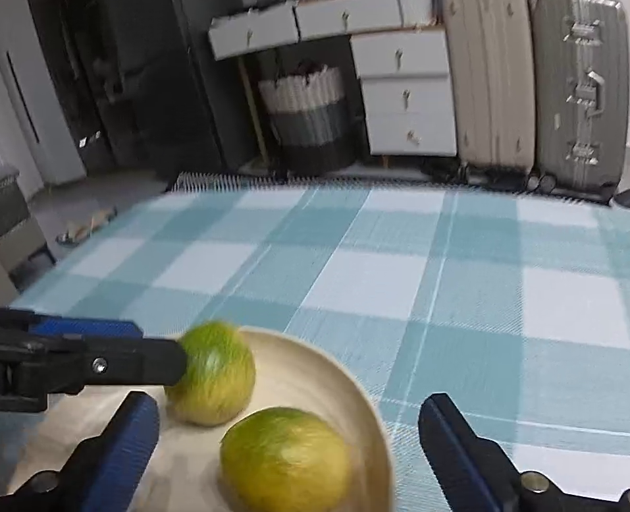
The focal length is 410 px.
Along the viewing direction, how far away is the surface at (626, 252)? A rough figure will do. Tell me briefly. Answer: The camera is 26 cm from the surface at (626, 252).
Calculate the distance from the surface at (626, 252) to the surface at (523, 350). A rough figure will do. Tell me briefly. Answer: 16 cm
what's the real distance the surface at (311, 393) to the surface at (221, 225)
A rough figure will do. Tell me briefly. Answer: Close to 26 cm.
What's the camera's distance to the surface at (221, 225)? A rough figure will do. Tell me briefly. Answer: Close to 41 cm.
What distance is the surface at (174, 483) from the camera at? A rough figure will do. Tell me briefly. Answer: I'd say 17 cm.
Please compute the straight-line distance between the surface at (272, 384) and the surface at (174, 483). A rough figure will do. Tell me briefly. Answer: roughly 7 cm
